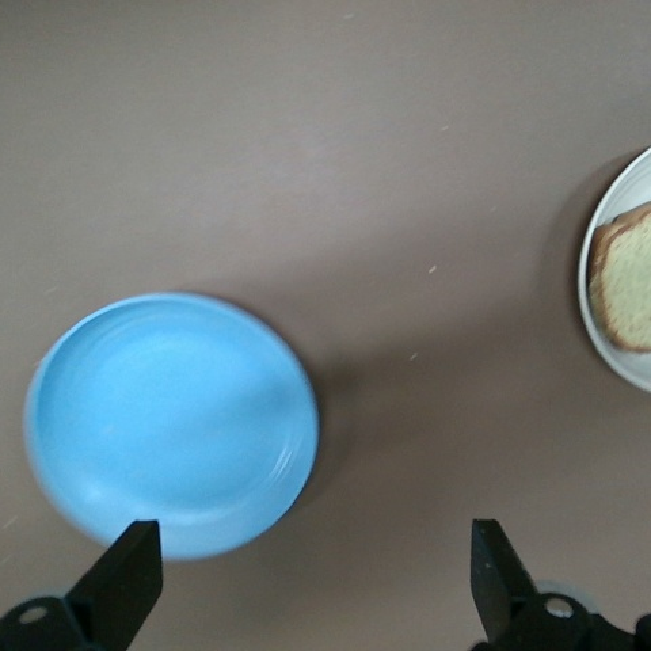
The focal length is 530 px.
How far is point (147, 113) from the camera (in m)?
0.346
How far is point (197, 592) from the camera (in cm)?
42.5
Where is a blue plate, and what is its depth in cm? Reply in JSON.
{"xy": [171, 419], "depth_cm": 38.4}
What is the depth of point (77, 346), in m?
0.357
